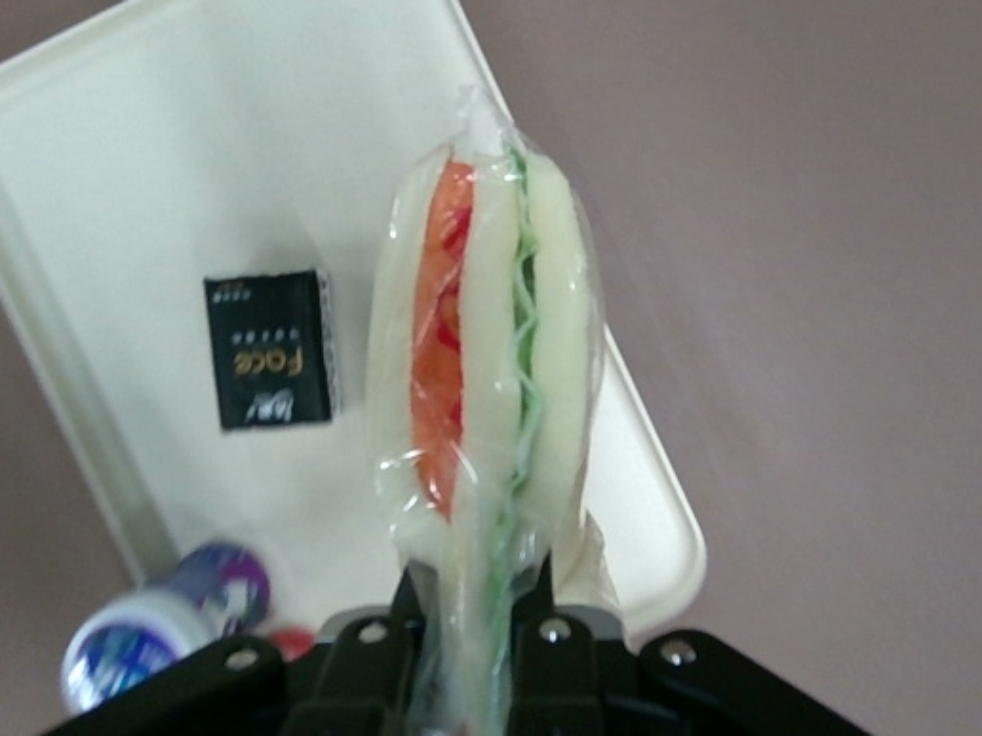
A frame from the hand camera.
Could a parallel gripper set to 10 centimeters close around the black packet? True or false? true
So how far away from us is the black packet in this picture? It's roughly 33.8 centimeters from the lens.
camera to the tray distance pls Somewhere near 36.2 centimeters.
